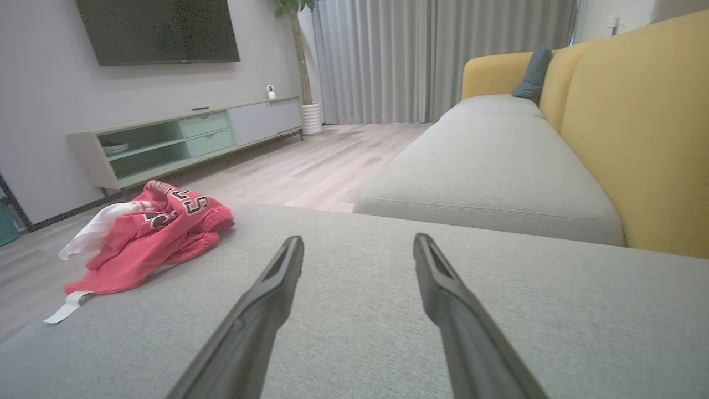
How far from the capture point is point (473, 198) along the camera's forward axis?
578 millimetres

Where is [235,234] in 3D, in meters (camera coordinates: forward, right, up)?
(0.477, -0.209, -0.022)

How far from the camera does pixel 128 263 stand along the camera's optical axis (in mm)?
376

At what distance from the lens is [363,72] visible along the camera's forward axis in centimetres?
369.8

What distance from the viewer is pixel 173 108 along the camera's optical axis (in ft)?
7.423

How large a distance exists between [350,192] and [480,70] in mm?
1782

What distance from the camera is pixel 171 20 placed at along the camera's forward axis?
2.057 meters

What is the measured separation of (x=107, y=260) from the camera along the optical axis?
405 mm

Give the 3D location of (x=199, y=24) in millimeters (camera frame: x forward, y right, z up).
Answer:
(2260, -1327, 1689)

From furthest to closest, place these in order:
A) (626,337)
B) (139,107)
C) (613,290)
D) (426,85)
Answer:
(426,85) → (139,107) → (613,290) → (626,337)

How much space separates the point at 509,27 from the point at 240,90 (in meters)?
2.932

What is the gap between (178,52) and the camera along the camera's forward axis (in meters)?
2.145

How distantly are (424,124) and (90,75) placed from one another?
10.439ft

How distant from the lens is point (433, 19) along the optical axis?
10.102 feet

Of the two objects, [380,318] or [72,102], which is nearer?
[380,318]

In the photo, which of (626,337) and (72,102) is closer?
(626,337)

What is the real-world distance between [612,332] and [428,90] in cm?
371.9

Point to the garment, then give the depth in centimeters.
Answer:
(149, 238), 38.1 centimeters
